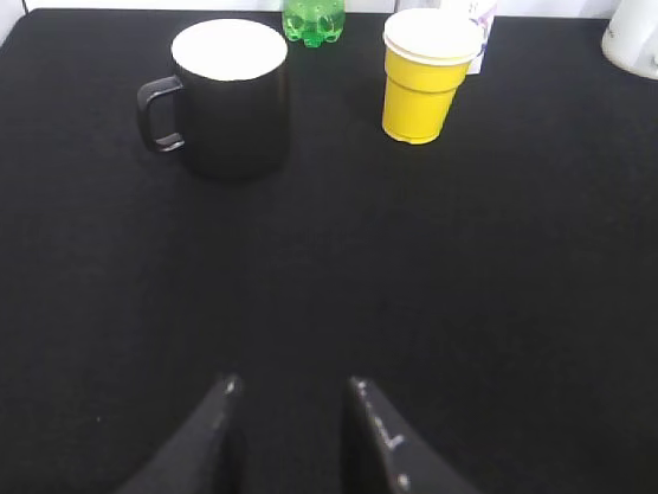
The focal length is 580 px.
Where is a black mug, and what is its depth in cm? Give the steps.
Location: (227, 83)
Edge pixels: (137, 98), (288, 98)
Apparent span = 288 - 137 = 151 px
Physical span ≈ 10.3 cm
Depth = focal length · physical span / apparent span = 580 · 10.3 / 151 = 39.6 cm
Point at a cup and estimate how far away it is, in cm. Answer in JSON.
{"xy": [433, 44], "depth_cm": 41.6}
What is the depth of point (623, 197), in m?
0.424
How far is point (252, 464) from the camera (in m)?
0.283
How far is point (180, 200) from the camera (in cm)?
40.5
